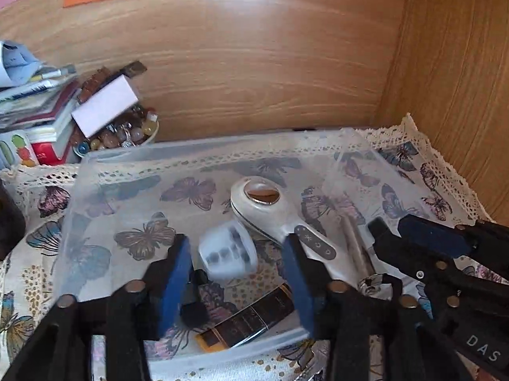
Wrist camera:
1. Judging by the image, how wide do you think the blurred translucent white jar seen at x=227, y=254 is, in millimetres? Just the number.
38
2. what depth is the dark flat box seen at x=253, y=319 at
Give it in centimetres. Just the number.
14.4
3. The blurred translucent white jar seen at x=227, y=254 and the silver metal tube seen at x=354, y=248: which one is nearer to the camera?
blurred translucent white jar
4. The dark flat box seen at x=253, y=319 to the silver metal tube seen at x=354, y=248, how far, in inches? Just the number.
4.5
